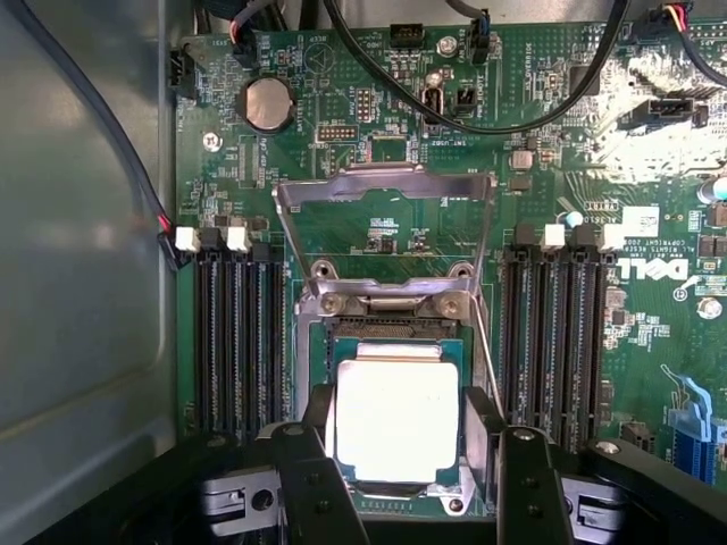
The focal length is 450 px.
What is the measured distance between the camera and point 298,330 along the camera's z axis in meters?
0.183

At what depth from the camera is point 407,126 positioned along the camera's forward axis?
0.178 m

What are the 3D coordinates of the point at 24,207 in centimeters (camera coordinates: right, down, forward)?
(-8.9, -1.9, 11.6)

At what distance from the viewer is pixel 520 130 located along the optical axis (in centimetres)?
15.9

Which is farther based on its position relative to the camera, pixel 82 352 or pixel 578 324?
pixel 578 324

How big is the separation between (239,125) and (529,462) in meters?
0.162

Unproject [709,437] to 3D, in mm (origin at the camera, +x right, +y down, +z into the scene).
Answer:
(123, 57, 157)

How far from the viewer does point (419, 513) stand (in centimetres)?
18.4

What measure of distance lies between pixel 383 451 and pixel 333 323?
0.056 m

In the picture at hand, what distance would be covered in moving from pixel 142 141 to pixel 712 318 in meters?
0.229

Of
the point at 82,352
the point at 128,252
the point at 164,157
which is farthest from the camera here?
the point at 164,157

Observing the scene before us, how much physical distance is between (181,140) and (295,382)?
0.112 meters

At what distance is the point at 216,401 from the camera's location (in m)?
0.189

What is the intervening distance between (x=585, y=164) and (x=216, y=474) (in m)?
0.164

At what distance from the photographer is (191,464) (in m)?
0.093

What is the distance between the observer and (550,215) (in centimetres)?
17.4

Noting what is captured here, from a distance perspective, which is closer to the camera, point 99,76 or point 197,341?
point 99,76

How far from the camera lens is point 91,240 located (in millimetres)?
142

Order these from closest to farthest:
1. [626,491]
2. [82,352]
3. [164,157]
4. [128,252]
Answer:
[626,491] < [82,352] < [128,252] < [164,157]

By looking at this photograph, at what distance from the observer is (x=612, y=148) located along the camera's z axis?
6.70 inches

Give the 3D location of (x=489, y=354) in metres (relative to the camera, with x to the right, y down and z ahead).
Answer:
(0.046, 0.028, 0.163)

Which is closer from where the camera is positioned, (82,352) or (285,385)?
(82,352)

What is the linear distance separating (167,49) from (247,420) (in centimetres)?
15.6
